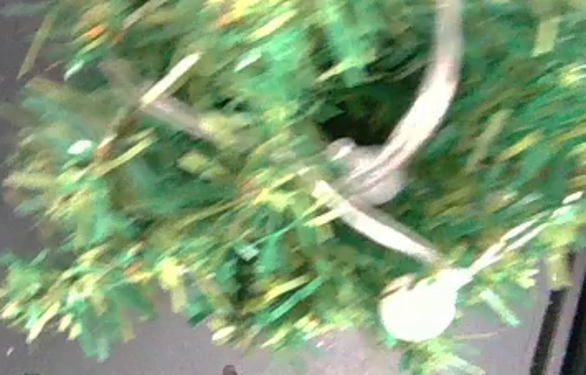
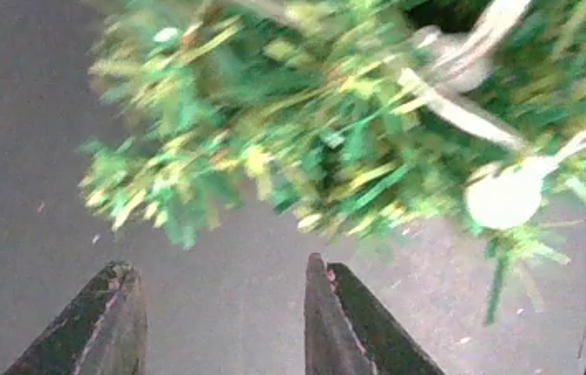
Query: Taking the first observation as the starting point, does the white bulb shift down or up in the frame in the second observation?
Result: up
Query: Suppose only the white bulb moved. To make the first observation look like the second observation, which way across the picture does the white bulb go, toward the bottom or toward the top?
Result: toward the top
